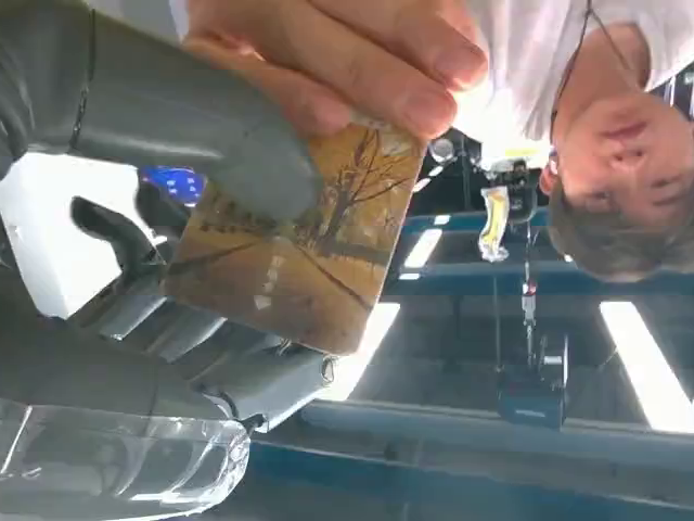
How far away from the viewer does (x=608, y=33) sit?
0.686 meters

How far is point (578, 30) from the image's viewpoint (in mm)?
693

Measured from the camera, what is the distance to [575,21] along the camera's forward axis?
0.687 metres

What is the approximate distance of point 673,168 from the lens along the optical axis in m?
0.572

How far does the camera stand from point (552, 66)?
0.710 m

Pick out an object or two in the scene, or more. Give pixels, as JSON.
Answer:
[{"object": "card", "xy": [301, 255]}]

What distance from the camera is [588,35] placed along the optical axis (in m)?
0.695
